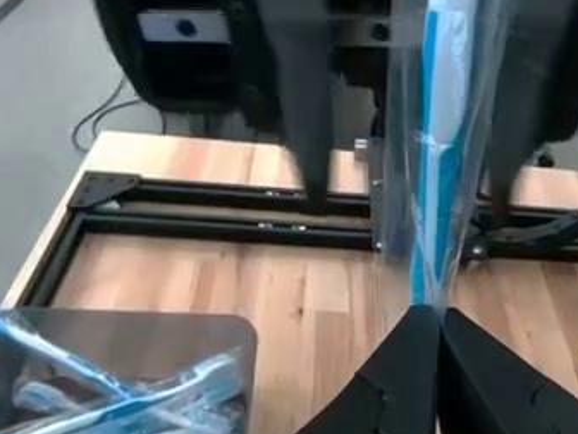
<question>What's nearer the camera in this picture, the spot at pixel (537,192) or the spot at pixel (121,116)?
A. the spot at pixel (121,116)
B. the spot at pixel (537,192)</question>
<answer>B</answer>
<question>what's the real distance the spot at pixel (537,192) to the spot at pixel (121,116)
A. 206 centimetres
B. 439 centimetres</question>
<answer>A</answer>
<question>is the spot at pixel (503,85) behind the spot at pixel (24,252) depth-wise
A. No
B. Yes</question>
<answer>A</answer>
<question>Please compare the spot at pixel (491,266) and the spot at pixel (160,16) and say which is nearer to the camera.
A. the spot at pixel (160,16)
B. the spot at pixel (491,266)</question>
<answer>A</answer>
<question>Estimate the camera's range to the spot at pixel (105,174).
A. 34 centimetres
B. 18 centimetres
C. 67 centimetres</question>
<answer>C</answer>
<question>Find the real distance, not the image one, between the spot at pixel (160,16) and the spot at pixel (491,266).
A. 32 centimetres
B. 51 centimetres</question>
<answer>B</answer>
